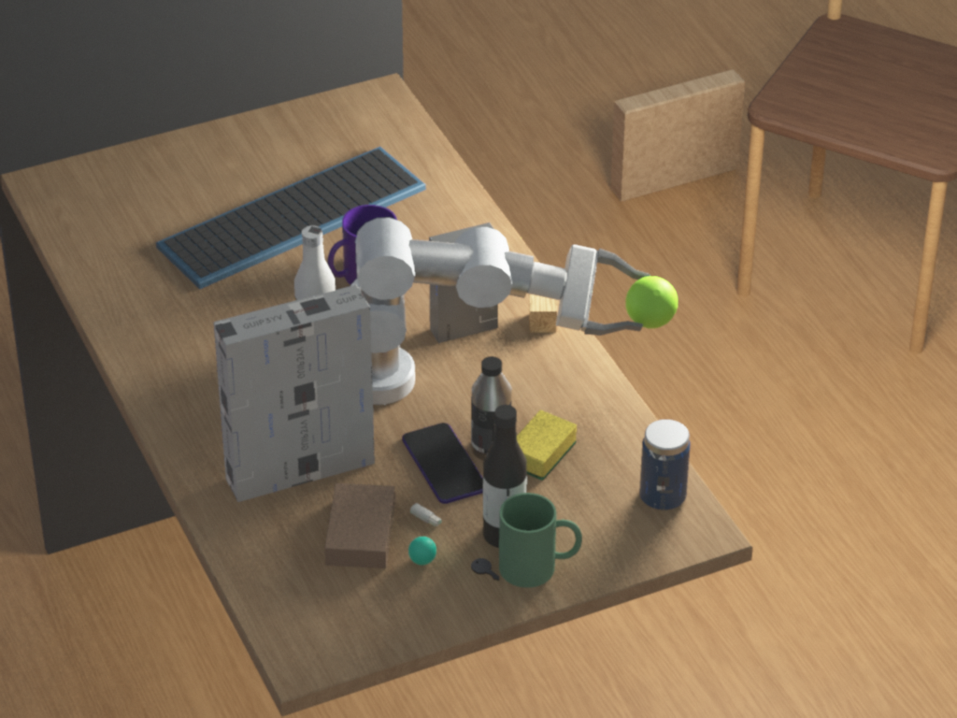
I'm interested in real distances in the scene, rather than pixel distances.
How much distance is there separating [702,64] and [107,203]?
2189 millimetres

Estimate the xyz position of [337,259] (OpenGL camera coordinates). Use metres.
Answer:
(-0.223, 0.157, -4.287)

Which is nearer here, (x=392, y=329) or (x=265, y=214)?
(x=392, y=329)

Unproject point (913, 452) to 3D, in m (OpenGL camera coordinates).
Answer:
(0.841, -0.182, -5.240)

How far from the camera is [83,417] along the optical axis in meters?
4.85

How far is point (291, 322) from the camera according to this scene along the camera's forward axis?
3711mm

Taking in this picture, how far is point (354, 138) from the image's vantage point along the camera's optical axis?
4530 millimetres

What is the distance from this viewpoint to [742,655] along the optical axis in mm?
4837

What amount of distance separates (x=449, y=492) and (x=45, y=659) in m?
1.25

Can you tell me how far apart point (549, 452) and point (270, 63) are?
3.316 feet

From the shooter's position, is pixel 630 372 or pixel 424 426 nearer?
pixel 424 426

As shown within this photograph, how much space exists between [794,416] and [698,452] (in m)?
0.22

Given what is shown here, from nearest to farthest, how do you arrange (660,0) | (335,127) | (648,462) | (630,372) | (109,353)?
(648,462) → (109,353) → (335,127) → (630,372) → (660,0)

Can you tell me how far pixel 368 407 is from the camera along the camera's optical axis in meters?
3.85

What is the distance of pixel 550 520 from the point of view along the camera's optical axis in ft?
12.25

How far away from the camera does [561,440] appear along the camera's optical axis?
3914mm

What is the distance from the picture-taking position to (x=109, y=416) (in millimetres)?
4877
